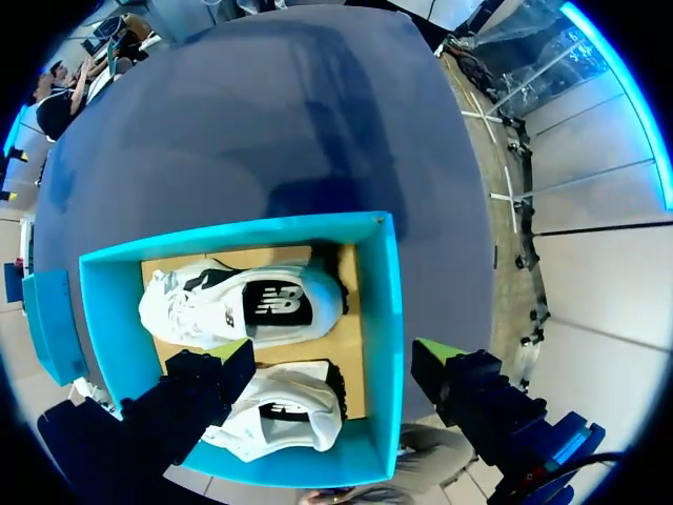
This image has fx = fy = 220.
Is the surface at (484,165) at a shallower depth than the surface at (177,261)? True or false? False
Does the gap between the lens and the surface at (406,228) exceed 60 cm? True or false? False
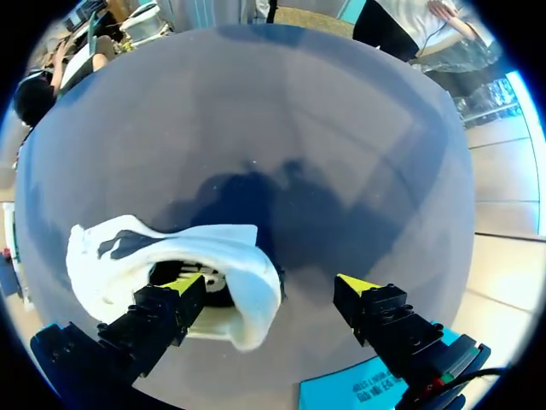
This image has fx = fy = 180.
Is the surface at (426,218) at a shallower depth than the surface at (196,108)? True or false? False
Does the gap between the lens and the surface at (304,357) exceed 50 cm? True or false? False
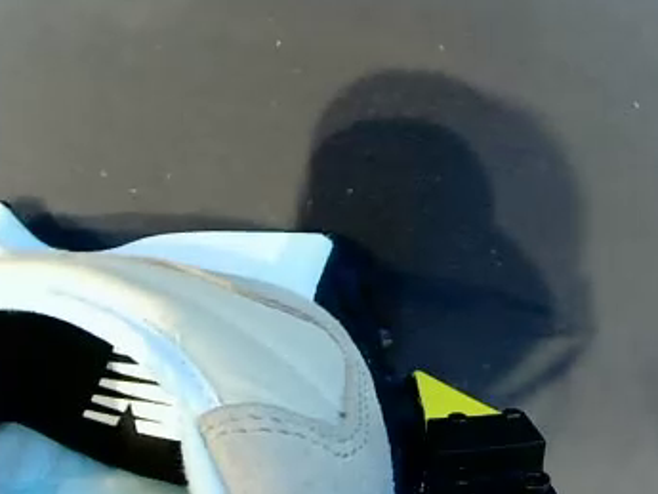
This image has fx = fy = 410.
Does the gap between the lens and the surface at (584,25) exceed 20 cm? True or false? False
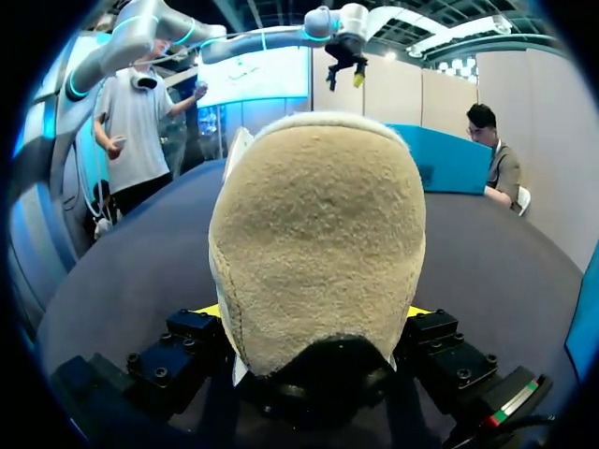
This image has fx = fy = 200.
Does the gap between the lens and the surface at (174,227) exceed 12 cm? True or false? True
